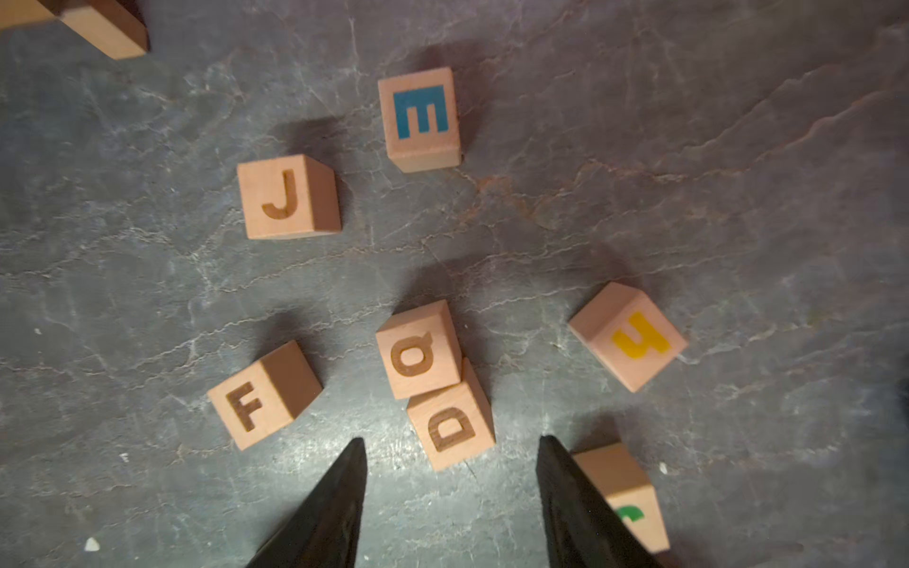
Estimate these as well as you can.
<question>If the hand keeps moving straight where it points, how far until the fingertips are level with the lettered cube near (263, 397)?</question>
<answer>Around 3.9 centimeters forward.</answer>
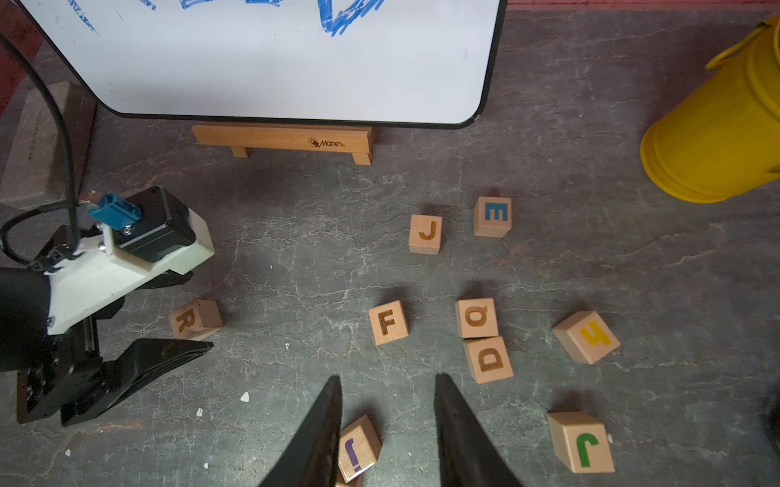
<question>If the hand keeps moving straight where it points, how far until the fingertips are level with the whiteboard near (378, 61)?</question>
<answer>Around 20.3 centimeters forward.</answer>
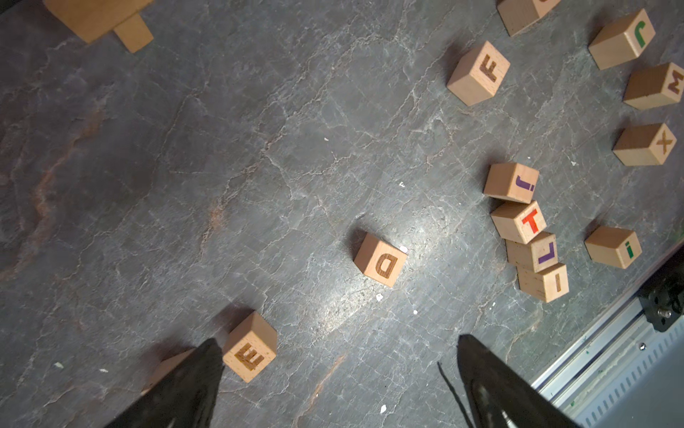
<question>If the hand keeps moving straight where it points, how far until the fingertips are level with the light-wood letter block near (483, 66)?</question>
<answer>Around 16.2 centimeters forward.</answer>
